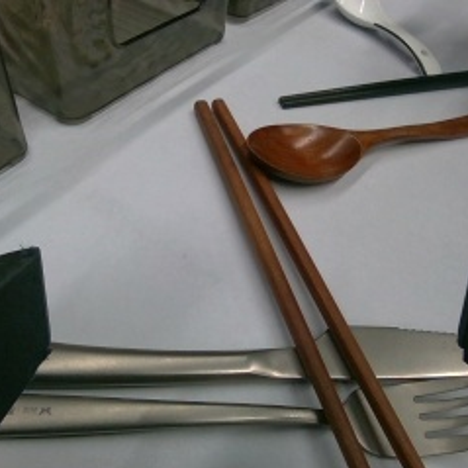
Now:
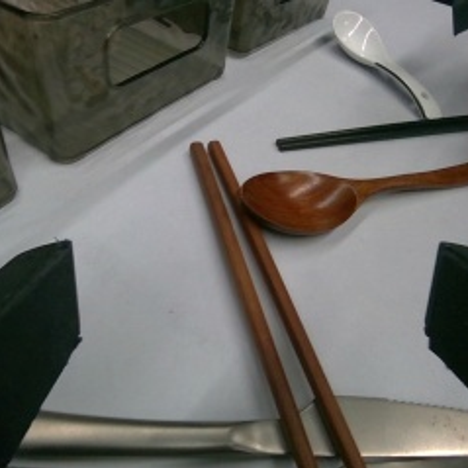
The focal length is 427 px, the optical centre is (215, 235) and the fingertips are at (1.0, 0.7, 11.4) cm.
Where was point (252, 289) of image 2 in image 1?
[263, 233]
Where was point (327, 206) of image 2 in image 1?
[332, 156]
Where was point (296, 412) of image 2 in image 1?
[312, 340]
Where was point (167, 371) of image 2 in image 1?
[183, 307]
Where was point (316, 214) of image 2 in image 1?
[321, 164]
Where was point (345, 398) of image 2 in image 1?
[357, 328]
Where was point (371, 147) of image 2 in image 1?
[373, 103]
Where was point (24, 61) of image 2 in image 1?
[30, 19]
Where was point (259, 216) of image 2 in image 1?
[266, 164]
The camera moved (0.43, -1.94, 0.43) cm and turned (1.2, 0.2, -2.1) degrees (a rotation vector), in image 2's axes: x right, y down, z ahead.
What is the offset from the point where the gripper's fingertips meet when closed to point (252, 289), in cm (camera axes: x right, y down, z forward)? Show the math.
Match in image 1: (263, 233)
Lens distortion: small
With the camera's turn undone = (263, 233) rotated by (-1.2, -0.2, 2.1) degrees = (261, 244)
Shift in y = 244 - 289 = -45 px
Pixels from centre = 244 - 235 = 9 px
Depth = (focal length * move down - pixels from centre * move ahead) / shift = (427 * (-1.94) - 9 * 0.43) / (-45) = (-828.38 - 3.87) / (-45) = -832.25 / (-45) = 18.5 cm
Right of the camera = (x - centre x) * depth / focal length = (252 - 215) * 18.5 / 427 = 1.6 cm
Down from the camera = (y - centre y) * depth / focal length = (289 - 235) * 18.5 / 427 = 2.3 cm
From the fingertips = (right, down, depth) - fingertips = (1.6, 2.3, 18.5) - (1.0, 0.7, 11.4) = (0.6, 1.6, 7.1) cm
Between the fingers? no
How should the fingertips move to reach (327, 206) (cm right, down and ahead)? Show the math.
Match in image 1: (332, 156)
Lens distortion: small
With the camera's turn undone = (332, 156) rotated by (-1.2, -0.2, 2.1) degrees = (333, 170)
Shift in y = 170 - 206 = -36 px
Pixels from centre = 170 - 235 = -65 px
Depth = (focal length * move down - pixels from centre * move ahead) / shift = (427 * (-1.94) - (-65) * 0.43) / (-36) = (-828.38 - (-27.95)) / (-36) = -800.43 / (-36) = 22.2 cm
Right of the camera = (x - centre x) * depth / focal length = (327 - 215) * 22.2 / 427 = 5.8 cm
Down from the camera = (y - centre y) * depth / focal length = (206 - 235) * 22.2 / 427 = -1.5 cm
From the fingertips = (right, down, depth) - fingertips = (5.8, -1.5, 22.2) - (1.0, 0.7, 11.4) = (4.8, -2.2, 10.8) cm
Between the fingers? no
